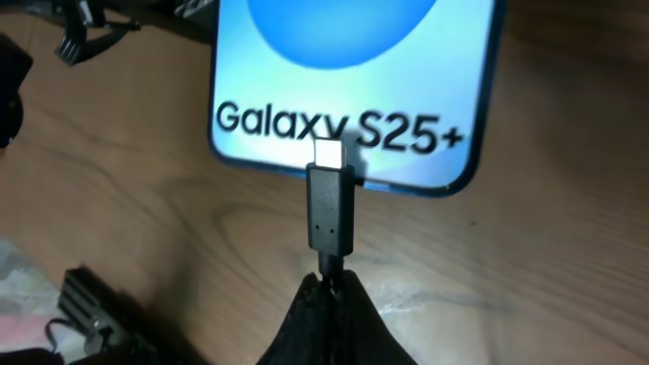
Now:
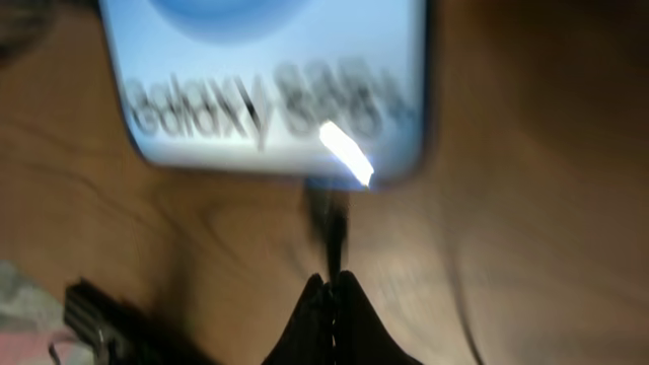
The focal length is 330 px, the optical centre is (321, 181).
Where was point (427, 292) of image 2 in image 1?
[425, 311]
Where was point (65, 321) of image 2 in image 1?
[59, 306]
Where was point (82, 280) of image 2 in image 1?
[83, 267]
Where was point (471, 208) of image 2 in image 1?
[473, 235]
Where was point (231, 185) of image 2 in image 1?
[248, 190]
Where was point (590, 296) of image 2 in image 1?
[578, 329]
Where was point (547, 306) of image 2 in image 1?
[537, 335]
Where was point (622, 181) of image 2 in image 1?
[613, 225]
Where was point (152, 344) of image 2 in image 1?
[146, 337]
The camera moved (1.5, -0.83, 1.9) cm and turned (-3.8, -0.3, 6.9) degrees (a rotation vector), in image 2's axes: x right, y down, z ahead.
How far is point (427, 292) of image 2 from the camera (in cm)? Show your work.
Match in image 1: (425, 311)
Lens distortion: small
Without the rotation = (425, 311) rotated by (3.8, 0.3, -6.9) degrees = (438, 273)
Shift in y = 273 - 292 = -19 px
Pixels from centre = 273 - 181 = 92 px
Depth = (focal length * move down - pixels from centre * move ahead) / shift = (330 * (-0.83) - 92 * 1.9) / (-19) = (-273.9 - 174.8) / (-19) = -448.7 / (-19) = 23.6 cm
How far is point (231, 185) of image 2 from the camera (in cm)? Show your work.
Match in image 1: (248, 190)
Lens distortion: small
Without the rotation = (248, 190) rotated by (3.8, 0.3, -6.9) degrees = (250, 177)
Shift in x = 250 - 231 = 19 px
Pixels from centre = 250 - 321 = -71 px
Depth = (focal length * move right - pixels from centre * move ahead) / shift = (330 * 1.5 - (-71) * 1.9) / 19 = (495 - (-134.9)) / 19 = 629.9 / 19 = 33.2 cm
